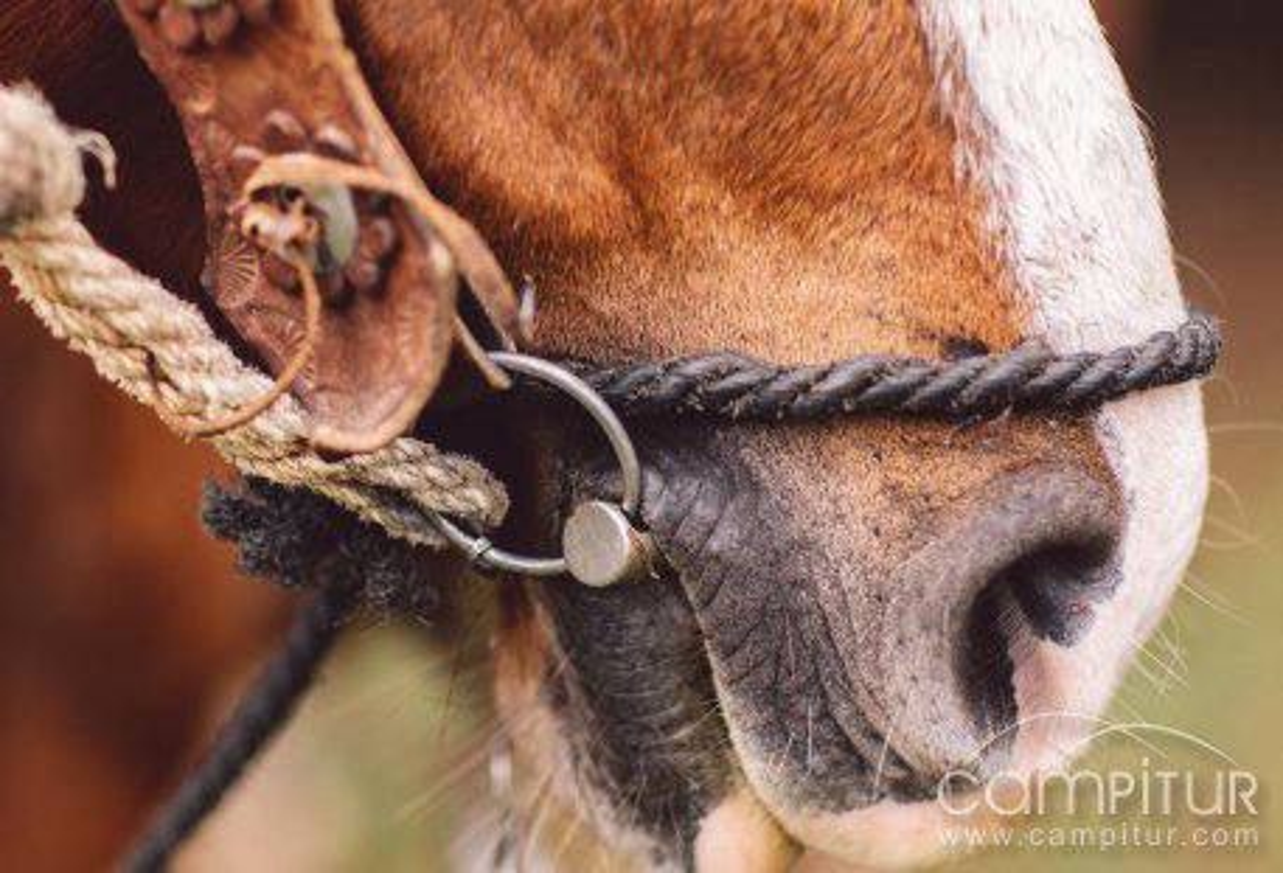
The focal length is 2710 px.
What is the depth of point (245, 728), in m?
0.973
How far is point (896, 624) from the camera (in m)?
0.697
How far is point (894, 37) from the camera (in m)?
0.700
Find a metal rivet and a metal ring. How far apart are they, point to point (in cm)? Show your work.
Metal rivet: at (605, 545), depth ≈ 71.8 cm
Metal ring: at (607, 428), depth ≈ 71.1 cm
Offset in the image plane ≈ 3.1 cm
Depth offset = 71.8 − 71.1 = 0.7 cm
Straight-line distance = √(offset in the image plane² + depth offset²) = √(3.1² + 0.7²) = 3.2 cm
